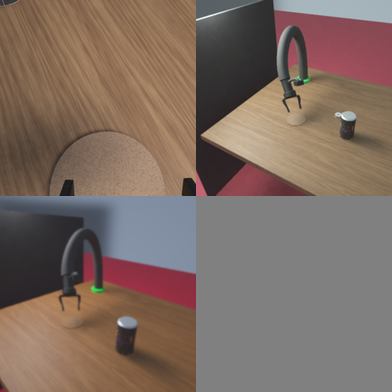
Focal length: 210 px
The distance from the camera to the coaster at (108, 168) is 0.18 meters.
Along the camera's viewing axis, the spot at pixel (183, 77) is 0.23 meters out.
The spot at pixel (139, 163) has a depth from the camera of 0.19 meters.
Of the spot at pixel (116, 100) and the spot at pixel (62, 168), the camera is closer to the spot at pixel (62, 168).
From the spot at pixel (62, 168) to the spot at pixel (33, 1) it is 0.21 meters.
